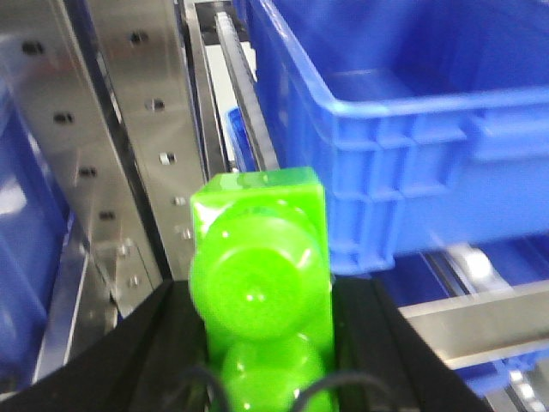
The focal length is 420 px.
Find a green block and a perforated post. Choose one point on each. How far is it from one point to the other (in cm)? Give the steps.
Green block: pixel (256, 274), depth ≈ 8.2 cm
Perforated post: pixel (129, 112), depth ≈ 30.1 cm
Offset across the image ≈ 11.7 cm
Depth offset = 30.1 - 8.2 = 21.9 cm
Distance = √(offset across the image² + depth offset²) = √(11.7² + 21.9²) = 24.8 cm
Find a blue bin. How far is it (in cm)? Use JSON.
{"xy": [411, 137], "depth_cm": 30.4}
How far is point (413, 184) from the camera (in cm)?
33.7
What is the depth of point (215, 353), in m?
0.09
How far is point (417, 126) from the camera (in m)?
0.30
